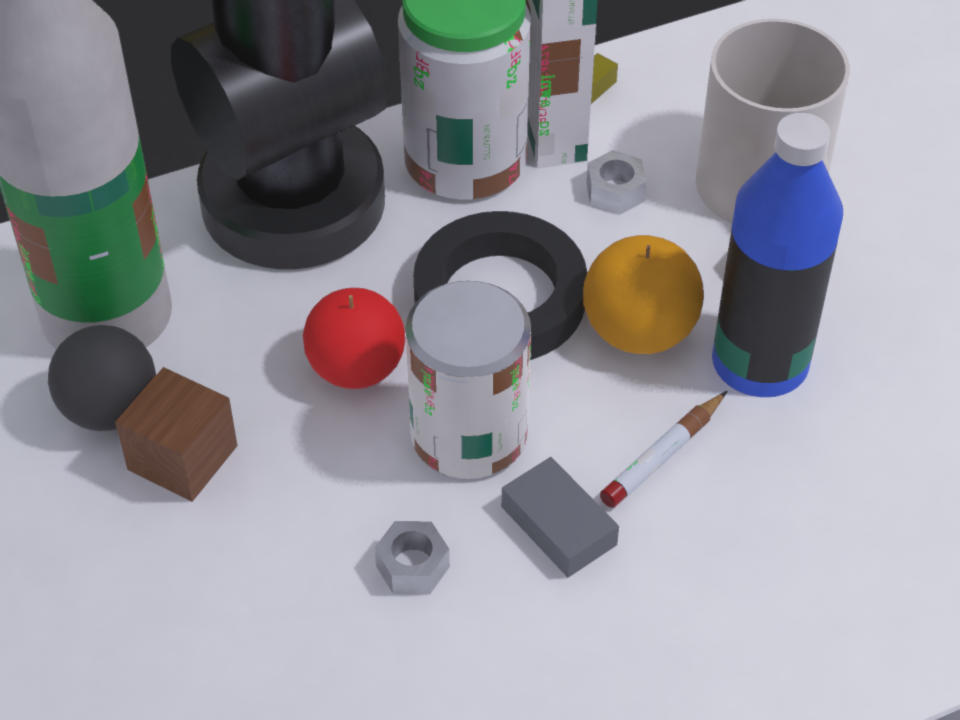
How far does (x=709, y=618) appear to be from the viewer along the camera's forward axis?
107.6cm

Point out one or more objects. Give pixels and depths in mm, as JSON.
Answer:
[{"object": "nut", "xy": [618, 171], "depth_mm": 1297}, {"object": "mug", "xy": [769, 79], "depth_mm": 1283}]

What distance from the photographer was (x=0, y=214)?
2111mm

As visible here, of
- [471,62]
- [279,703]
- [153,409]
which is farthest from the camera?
[471,62]

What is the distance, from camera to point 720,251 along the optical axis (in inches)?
49.64

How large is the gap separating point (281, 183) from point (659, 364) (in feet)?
0.913

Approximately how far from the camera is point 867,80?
1.370m

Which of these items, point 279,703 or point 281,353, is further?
point 281,353

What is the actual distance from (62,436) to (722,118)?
1.570 ft

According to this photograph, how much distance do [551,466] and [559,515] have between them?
3.6 centimetres

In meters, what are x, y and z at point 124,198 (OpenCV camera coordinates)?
(-0.215, -0.098, 1.106)

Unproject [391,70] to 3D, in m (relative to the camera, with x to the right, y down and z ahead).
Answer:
(-0.110, -0.358, 2.266)

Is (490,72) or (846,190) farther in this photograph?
(846,190)

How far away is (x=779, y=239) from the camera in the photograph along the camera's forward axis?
1.069m

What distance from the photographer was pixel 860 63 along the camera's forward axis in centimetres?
138.2

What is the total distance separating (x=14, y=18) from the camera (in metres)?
1.001

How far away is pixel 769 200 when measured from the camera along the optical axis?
1.063 metres

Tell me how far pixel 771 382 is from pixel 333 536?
0.296m
